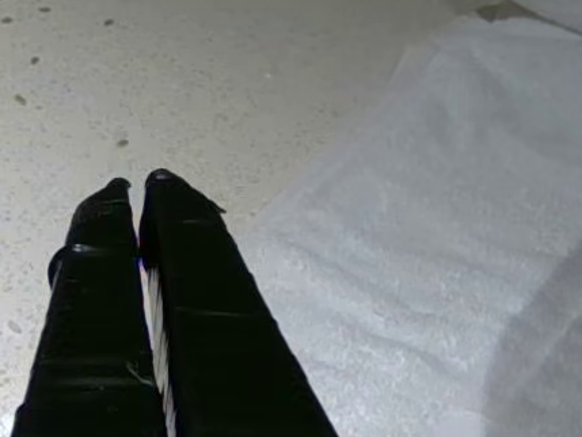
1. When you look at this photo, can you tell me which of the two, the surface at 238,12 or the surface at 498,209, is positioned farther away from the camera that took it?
the surface at 238,12
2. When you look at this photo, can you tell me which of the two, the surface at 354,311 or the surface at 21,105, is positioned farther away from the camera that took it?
the surface at 21,105
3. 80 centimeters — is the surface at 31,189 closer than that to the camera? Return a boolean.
true
